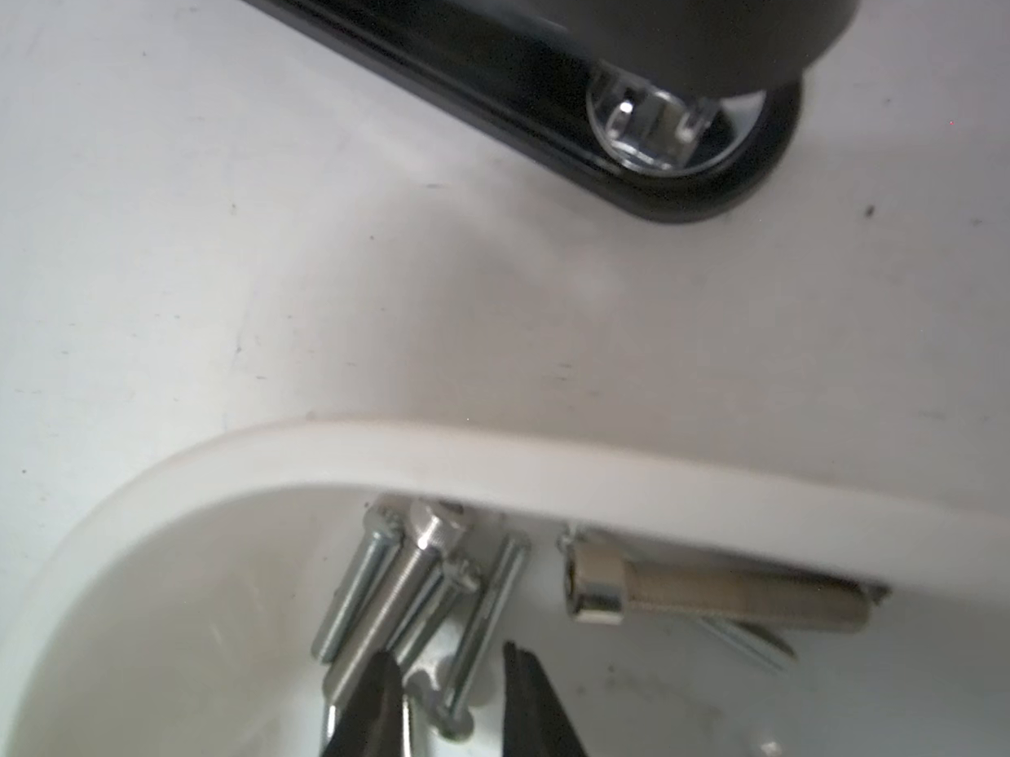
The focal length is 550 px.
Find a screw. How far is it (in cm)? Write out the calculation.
Position in the image: (384, 526)
Edges: (328, 662), (390, 511)
Span in pixels = √((390 − 328)² + (662 − 511)²) = 163 px
True span ≈ 3.4 cm
Distance from the camera = focal length × true span ÷ span in pixels = 550 × 3.4 ÷ 163 = 11.5 cm
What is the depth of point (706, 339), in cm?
10.1
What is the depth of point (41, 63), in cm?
14.1
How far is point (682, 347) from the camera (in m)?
0.102
